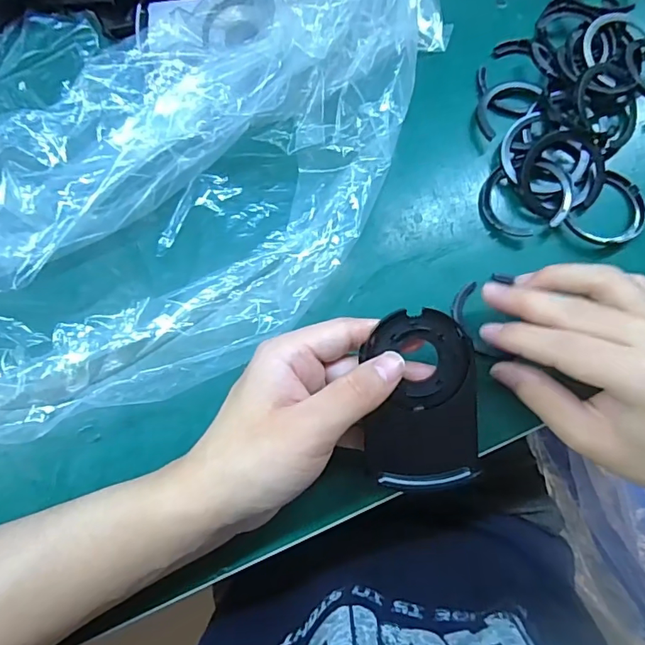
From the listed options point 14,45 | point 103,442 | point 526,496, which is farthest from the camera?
point 526,496

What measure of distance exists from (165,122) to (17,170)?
9.3cm

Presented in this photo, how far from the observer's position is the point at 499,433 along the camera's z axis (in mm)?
286

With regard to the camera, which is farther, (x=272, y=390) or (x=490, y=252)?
(x=490, y=252)

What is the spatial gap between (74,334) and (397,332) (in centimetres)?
19.9

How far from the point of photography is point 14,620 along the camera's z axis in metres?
0.207

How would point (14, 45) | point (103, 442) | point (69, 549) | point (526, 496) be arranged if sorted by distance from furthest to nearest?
1. point (526, 496)
2. point (14, 45)
3. point (103, 442)
4. point (69, 549)

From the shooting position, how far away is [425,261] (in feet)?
1.007

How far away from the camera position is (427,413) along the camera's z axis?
254 mm

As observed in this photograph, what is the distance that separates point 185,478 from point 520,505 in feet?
1.459

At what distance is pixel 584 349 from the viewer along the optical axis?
0.233 m

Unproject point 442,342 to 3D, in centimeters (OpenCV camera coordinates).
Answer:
(5.9, 1.0, 24.4)

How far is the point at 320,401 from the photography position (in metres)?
0.218

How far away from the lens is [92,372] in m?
0.298

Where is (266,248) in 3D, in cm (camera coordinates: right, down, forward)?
(-3.5, -4.6, 30.6)

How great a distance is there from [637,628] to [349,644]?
0.768 metres

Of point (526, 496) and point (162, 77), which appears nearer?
point (162, 77)

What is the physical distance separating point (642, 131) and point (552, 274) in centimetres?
13.4

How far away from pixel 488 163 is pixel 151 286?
0.733ft

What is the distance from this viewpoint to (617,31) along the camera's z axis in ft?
1.030

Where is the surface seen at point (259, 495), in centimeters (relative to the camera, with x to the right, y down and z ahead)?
(-2.7, 7.4, 20.9)

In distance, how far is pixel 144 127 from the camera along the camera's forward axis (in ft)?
1.003
